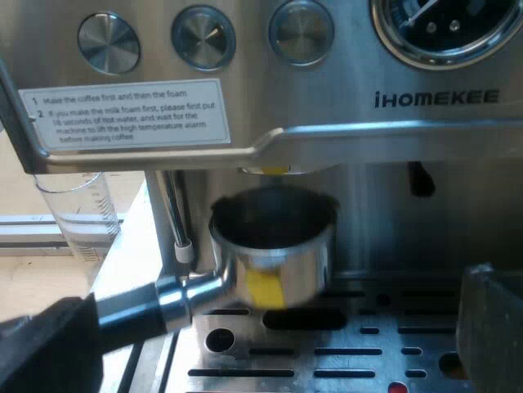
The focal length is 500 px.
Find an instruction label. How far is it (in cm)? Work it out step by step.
Position in the image: (127, 113)
Endpoints: (32, 121), (224, 110)
Size in pixels = √((224 - 32)² + (121 - 110)²) = 192 px
Real size ≈ 7.0 cm
Depth = focal length · real size / size in pixels = 500 · 7.0 / 192 = 18.2 cm
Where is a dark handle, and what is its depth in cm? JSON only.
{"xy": [131, 317], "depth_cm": 22.1}
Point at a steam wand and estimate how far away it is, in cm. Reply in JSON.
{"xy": [173, 213], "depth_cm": 34.2}
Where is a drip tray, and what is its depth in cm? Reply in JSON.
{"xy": [343, 352], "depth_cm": 31.4}
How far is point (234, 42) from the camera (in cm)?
16.1
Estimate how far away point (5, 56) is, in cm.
16.6
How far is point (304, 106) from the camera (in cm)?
17.4
